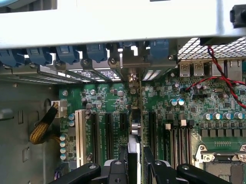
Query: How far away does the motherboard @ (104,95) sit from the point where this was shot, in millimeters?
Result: 220 mm.
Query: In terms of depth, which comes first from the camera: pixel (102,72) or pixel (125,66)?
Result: Pixel (125,66).
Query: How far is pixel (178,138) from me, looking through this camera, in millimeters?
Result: 207 mm.
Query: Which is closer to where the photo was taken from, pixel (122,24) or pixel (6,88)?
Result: Pixel (122,24).
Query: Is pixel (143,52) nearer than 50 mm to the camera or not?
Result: Nope.
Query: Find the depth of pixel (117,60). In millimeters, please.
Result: 109 mm.
